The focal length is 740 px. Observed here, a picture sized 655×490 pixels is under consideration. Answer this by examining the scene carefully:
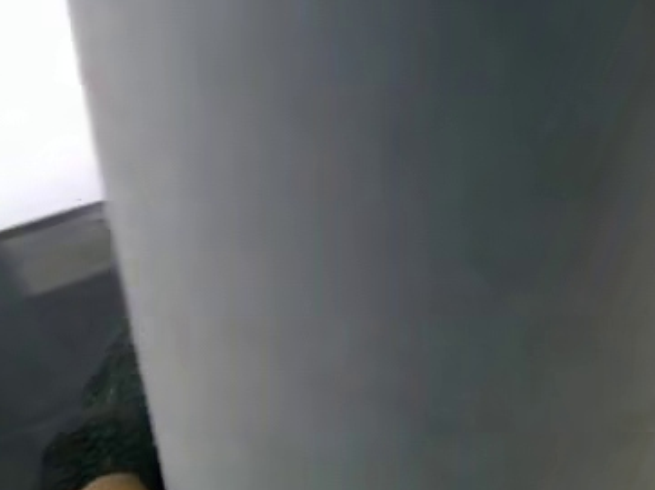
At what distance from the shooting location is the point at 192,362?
0.061 metres

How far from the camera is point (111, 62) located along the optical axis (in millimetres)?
51

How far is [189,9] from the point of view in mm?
44

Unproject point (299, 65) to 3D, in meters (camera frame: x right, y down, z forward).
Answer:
(-0.002, -0.011, 0.043)

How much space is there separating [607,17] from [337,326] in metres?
0.026

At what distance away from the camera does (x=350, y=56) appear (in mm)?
42

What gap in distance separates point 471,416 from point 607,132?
0.076 ft

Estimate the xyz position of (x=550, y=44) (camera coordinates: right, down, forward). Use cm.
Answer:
(1.3, -1.1, 4.0)

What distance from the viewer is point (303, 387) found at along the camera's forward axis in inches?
2.23

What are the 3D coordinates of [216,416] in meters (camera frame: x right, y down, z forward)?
(-0.009, 0.014, 0.063)

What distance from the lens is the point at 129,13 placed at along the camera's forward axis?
0.156 ft

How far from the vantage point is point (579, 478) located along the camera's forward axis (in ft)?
0.195

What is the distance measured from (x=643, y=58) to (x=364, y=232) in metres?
0.019

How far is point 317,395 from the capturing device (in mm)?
56

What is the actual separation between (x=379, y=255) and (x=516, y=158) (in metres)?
0.011

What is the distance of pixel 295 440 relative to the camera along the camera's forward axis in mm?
60
